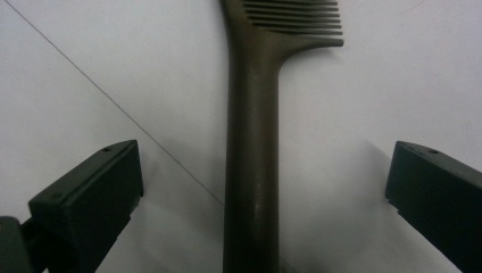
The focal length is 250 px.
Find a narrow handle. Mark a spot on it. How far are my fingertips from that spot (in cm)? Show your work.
Where the fingertips would meet: at (260, 150), depth ≈ 11.2 cm
Narrow handle: at (251, 251), depth ≈ 7.2 cm
Ahead = object depth − fingertip depth = 7.2 − 11.2 = -4.0 cm
Right of the fingertips ≈ -0.6 cm
Down from the fingertips ≈ 2.7 cm
Straight-line distance = √(ahead² + right² + down²) = √((-4.0)² + (-0.6)² + 2.7²) = 4.9 cm
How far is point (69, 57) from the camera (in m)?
0.104
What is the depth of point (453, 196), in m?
0.060
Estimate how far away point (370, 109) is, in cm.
10.0
